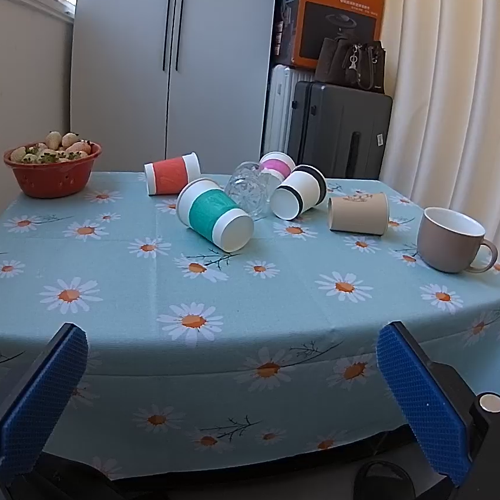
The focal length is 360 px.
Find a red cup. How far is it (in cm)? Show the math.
Location: (173, 173)
Edge pixels: (147, 183), (200, 170)
Apparent span = √((200 − 147)² + (183 − 170)²) = 55 px
Real span ≈ 9.6 cm
Distance from the camera = focal length × real span ÷ apparent span = 360 × 9.6 ÷ 55 = 62.8 cm
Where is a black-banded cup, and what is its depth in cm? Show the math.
Location: (299, 192)
Edge pixels: (284, 180), (311, 208)
Apparent span = √((311 − 284)² + (208 − 180)²) = 39 px
Real span ≈ 6.4 cm
Distance from the camera = focal length × real span ÷ apparent span = 360 × 6.4 ÷ 39 = 59.1 cm
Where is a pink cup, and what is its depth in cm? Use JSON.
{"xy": [275, 163], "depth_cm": 67.1}
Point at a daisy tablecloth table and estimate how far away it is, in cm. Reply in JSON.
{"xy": [127, 280], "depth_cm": 38.6}
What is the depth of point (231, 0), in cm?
157.5
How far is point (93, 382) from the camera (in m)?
0.303
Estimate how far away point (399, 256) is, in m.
0.499
